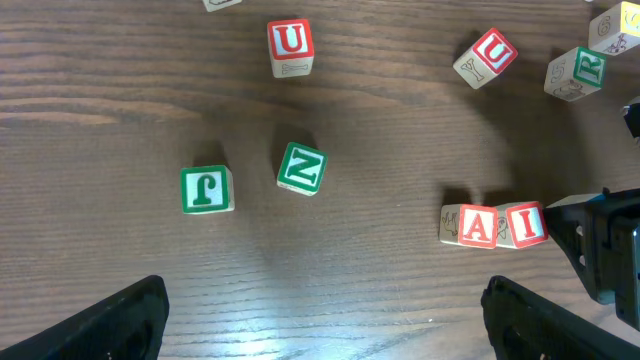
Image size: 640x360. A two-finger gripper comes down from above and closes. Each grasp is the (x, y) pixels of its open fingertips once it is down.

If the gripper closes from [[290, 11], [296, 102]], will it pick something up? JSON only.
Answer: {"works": true}

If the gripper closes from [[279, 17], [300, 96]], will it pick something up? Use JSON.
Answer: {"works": true}

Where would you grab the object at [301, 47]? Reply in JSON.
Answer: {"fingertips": [[255, 59], [322, 53]]}

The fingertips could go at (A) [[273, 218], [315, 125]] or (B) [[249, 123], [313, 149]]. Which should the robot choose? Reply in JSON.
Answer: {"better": "A", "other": "finger_hits_object"}

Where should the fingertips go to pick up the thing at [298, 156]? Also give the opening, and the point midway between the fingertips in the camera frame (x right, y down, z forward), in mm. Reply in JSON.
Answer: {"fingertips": [[267, 161], [332, 184]], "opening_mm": 52, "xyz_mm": [-16, -6, 246]}

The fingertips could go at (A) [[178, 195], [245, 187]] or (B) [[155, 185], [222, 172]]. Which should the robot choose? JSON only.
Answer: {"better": "A", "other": "finger_hits_object"}

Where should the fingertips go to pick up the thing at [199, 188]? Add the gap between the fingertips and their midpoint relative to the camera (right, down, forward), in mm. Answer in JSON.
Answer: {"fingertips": [[174, 195], [248, 190]], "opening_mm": 52, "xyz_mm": [-80, 9, 236]}

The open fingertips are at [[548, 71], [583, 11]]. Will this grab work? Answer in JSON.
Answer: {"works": false, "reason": "finger_hits_object"}

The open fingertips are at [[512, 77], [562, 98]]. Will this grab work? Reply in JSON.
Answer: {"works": false, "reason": "finger_hits_object"}

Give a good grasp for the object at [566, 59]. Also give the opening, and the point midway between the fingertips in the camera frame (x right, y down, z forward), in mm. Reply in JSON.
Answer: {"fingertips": [[541, 40], [582, 121]], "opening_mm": 81, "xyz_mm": [214, -89, 287]}

